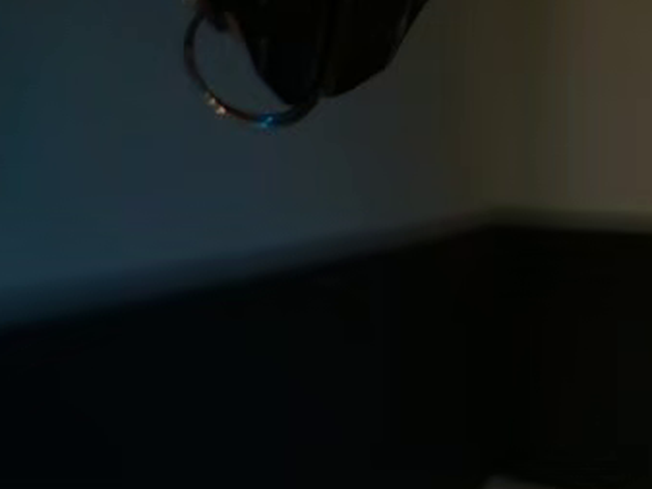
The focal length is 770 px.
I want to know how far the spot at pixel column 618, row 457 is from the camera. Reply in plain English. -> Maybe 885 millimetres.
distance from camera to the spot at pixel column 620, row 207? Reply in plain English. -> 845 millimetres.
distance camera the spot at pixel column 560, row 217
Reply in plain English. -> It's about 860 millimetres away.
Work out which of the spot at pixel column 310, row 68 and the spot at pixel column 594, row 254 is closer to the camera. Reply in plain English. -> The spot at pixel column 310, row 68 is closest.
